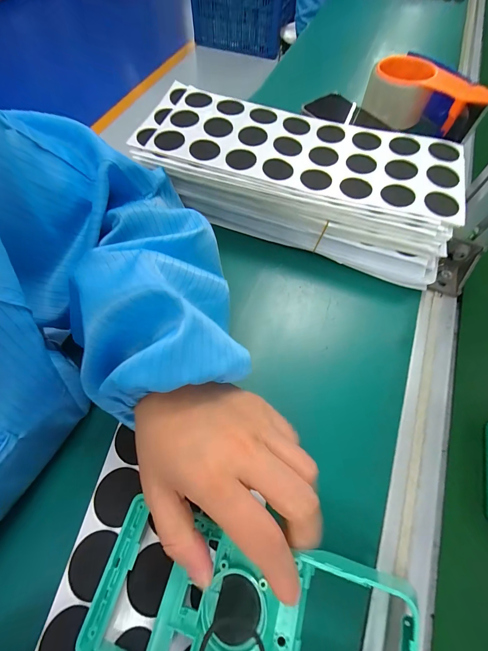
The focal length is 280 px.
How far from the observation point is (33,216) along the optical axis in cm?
17.9

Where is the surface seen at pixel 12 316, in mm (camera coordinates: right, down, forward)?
(-115, -4, 139)

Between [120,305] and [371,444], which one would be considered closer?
[120,305]

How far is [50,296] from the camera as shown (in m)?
0.20

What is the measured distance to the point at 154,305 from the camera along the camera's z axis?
0.14 m

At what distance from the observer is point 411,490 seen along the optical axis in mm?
215

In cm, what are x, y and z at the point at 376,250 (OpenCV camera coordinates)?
(12.9, -7.3, 27.1)

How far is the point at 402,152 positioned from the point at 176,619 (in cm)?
41.1

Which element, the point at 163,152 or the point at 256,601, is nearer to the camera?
the point at 256,601

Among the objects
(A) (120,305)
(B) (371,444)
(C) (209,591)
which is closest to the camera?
(A) (120,305)

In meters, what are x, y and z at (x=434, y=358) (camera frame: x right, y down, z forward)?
(0.180, 0.031, 0.262)

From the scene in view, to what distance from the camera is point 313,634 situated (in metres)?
0.18

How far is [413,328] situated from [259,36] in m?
2.55

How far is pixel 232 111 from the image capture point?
0.971ft

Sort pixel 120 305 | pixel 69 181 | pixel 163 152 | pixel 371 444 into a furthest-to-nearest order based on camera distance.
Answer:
1. pixel 163 152
2. pixel 371 444
3. pixel 69 181
4. pixel 120 305

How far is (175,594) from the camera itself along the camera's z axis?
16.0 cm

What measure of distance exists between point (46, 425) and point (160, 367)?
0.10 m

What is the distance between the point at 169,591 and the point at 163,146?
1.141 feet

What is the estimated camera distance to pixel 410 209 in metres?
0.24

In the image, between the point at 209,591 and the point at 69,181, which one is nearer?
the point at 209,591

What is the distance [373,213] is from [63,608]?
360mm

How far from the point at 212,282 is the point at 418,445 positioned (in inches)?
8.35

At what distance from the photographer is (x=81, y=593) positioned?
6.64 inches
